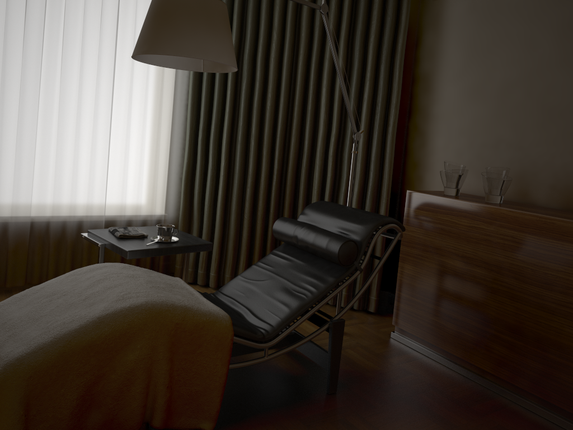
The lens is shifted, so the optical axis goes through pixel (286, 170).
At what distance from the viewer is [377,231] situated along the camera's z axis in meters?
2.35

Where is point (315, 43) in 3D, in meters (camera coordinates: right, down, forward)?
(0.20, -0.87, 3.40)

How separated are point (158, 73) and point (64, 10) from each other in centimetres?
71

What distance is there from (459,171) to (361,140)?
0.77m

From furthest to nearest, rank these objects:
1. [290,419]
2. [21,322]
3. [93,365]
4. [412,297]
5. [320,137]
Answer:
[320,137] → [412,297] → [290,419] → [21,322] → [93,365]

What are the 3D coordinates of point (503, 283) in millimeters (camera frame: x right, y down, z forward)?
(1046, 541, 2378)

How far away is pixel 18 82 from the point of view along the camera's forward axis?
120 inches

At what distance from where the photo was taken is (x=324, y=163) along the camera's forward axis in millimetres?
3472

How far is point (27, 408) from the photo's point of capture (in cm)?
152

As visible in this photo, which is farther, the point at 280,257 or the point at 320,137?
the point at 320,137

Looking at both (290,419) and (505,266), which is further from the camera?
(505,266)

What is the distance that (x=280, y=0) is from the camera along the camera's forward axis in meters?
3.41

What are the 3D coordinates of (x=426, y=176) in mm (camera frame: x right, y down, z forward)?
(948, 42, 3343)

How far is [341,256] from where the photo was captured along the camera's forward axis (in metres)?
2.24

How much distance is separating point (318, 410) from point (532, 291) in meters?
1.11

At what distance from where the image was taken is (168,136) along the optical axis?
3.63 m

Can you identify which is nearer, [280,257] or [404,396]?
[404,396]

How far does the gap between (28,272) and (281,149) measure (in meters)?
1.85

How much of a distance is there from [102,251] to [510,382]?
2.12 m

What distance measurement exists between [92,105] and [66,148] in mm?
330

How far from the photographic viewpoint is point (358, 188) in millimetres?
3355

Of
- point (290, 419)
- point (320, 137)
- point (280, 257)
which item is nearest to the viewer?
point (290, 419)

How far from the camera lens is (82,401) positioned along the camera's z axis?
1.62m
